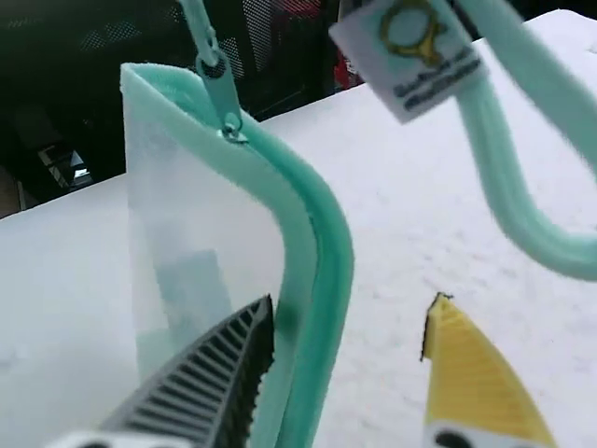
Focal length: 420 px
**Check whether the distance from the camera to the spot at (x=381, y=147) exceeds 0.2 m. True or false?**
true

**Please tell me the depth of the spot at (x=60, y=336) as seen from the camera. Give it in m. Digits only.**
0.346

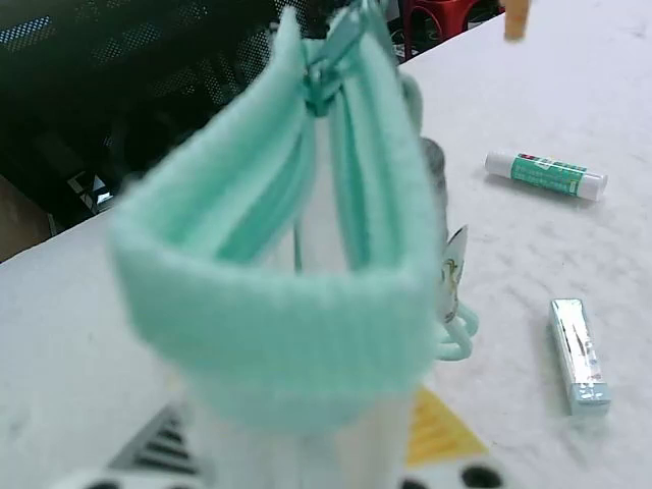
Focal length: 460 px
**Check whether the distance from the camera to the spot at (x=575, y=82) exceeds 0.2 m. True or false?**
true

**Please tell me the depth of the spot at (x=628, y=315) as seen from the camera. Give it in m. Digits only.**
0.249

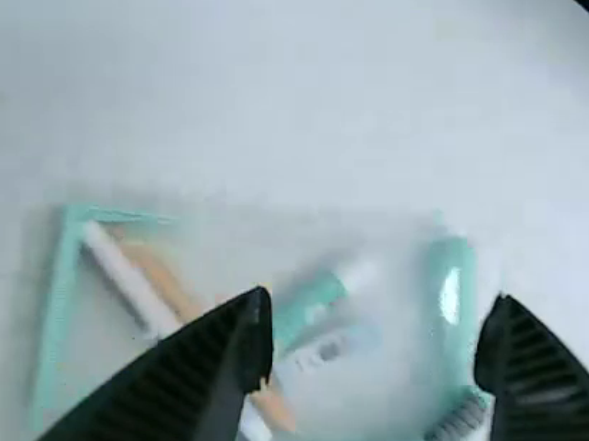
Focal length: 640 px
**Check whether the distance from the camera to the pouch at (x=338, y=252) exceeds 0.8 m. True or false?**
false

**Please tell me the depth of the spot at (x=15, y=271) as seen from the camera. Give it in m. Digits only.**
0.321

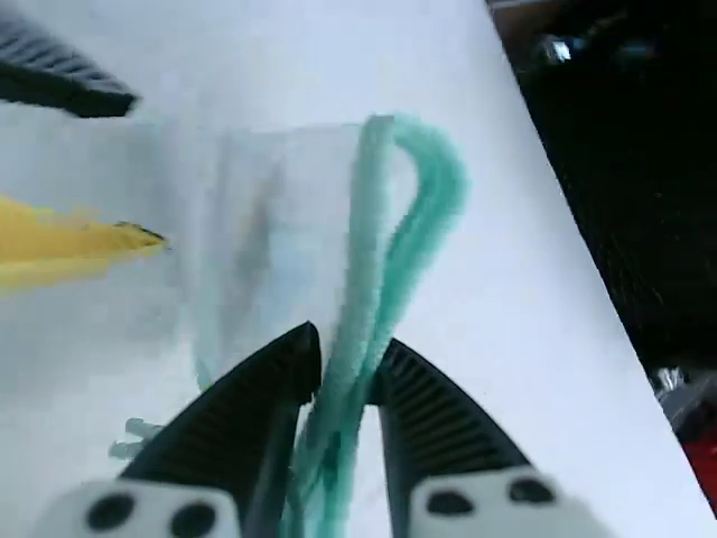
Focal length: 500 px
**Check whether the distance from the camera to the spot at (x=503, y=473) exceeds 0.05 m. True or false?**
true

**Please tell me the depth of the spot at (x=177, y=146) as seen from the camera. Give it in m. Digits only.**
0.336

